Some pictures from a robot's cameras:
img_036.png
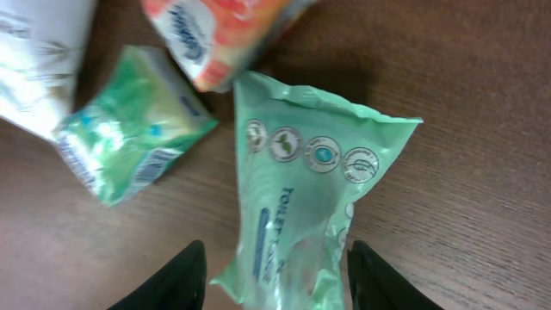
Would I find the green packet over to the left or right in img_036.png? Left
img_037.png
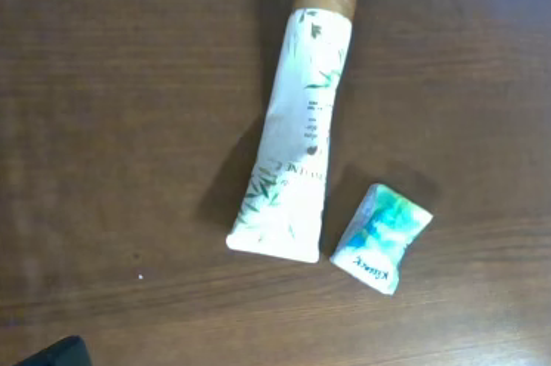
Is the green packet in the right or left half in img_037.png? Right
